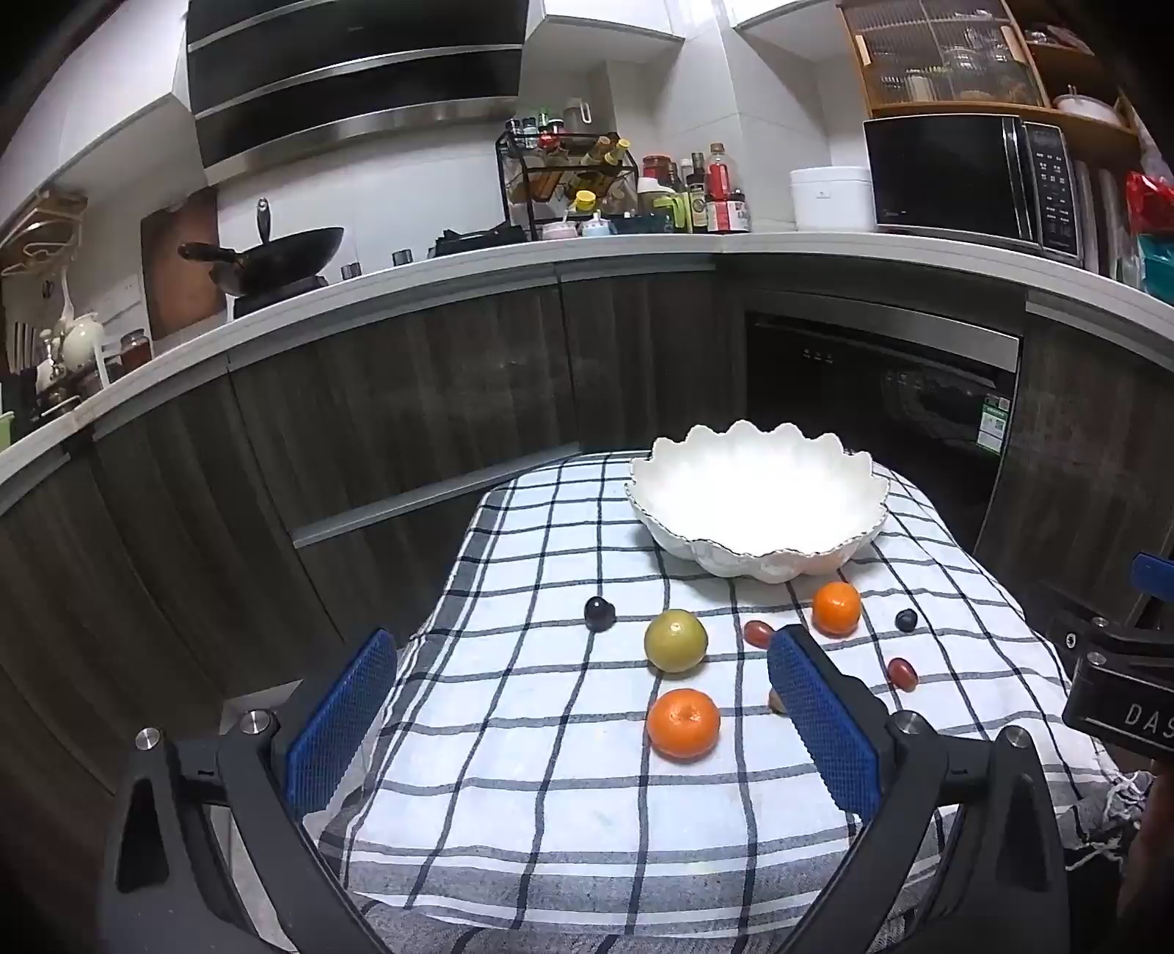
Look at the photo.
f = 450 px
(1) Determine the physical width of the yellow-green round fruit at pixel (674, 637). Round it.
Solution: 5 centimetres
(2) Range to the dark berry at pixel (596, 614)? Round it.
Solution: 37 centimetres
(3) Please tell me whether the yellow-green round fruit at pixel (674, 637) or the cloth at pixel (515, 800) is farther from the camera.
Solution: the yellow-green round fruit
